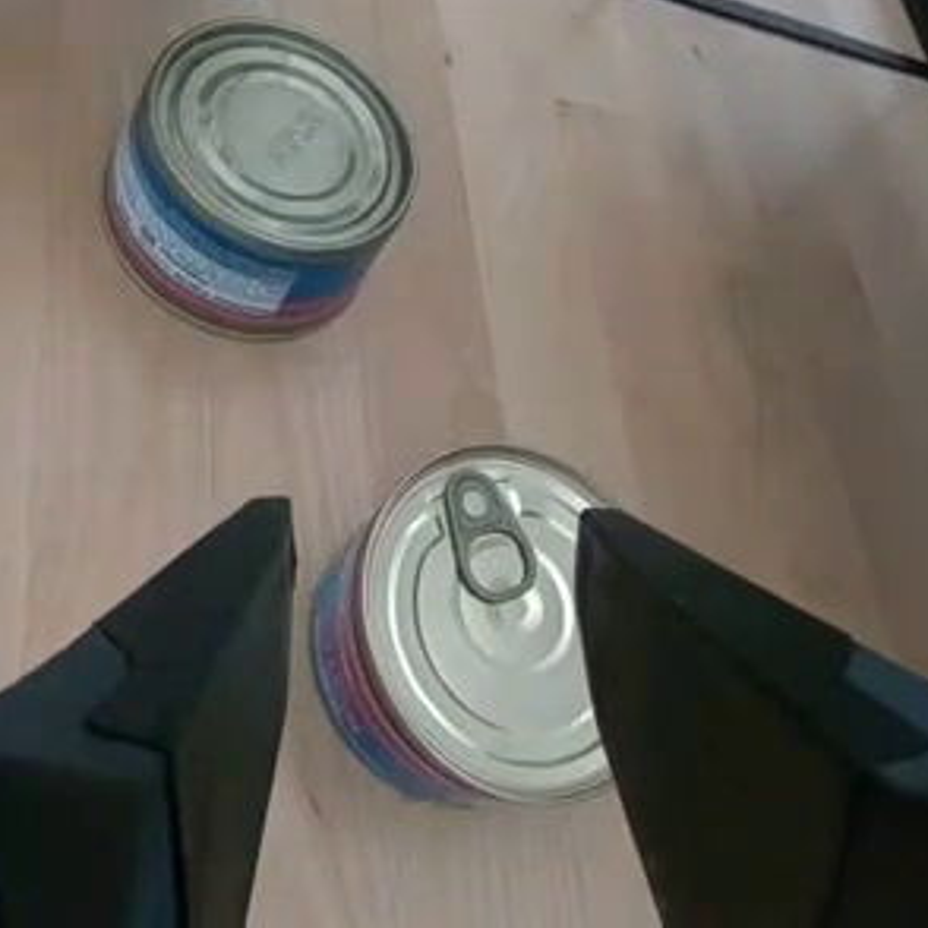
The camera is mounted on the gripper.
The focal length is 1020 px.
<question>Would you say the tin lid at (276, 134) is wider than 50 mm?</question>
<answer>yes</answer>
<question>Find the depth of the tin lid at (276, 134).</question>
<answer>278 mm</answer>
